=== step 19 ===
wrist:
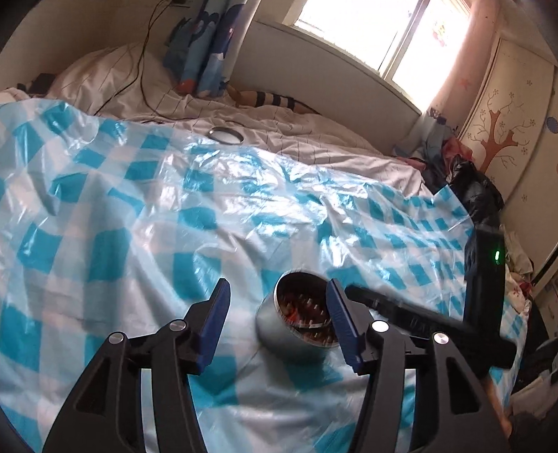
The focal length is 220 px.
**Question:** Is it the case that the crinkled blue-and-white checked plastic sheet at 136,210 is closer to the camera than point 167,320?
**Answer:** No.

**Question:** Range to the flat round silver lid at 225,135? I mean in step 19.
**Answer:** Depth: 55.4 centimetres.

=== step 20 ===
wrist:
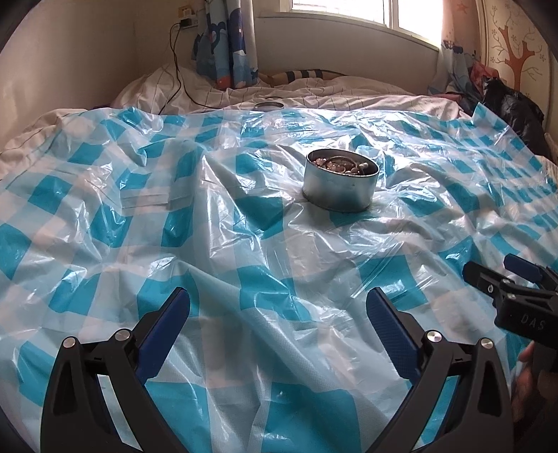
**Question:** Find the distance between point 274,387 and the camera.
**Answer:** Maybe 10.1 centimetres.

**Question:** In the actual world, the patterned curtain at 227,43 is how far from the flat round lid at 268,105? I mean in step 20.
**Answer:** Around 35.9 centimetres.

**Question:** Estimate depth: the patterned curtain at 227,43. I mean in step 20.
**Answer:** Its depth is about 62.3 centimetres.

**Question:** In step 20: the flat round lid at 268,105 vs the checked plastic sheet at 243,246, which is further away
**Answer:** The flat round lid is the farther one.

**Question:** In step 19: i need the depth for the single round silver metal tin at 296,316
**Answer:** Close to 21.6 centimetres.

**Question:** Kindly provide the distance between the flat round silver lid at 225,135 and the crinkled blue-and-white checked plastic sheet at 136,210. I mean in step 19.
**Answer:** My estimate is 38.8 centimetres.

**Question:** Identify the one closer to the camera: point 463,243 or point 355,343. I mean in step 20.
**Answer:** That would be point 355,343.

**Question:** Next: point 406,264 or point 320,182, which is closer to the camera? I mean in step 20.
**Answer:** That would be point 406,264.

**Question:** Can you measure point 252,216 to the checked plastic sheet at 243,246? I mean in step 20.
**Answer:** Looks like 5.2 centimetres.

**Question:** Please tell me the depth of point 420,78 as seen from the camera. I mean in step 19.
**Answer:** Close to 95.3 centimetres.

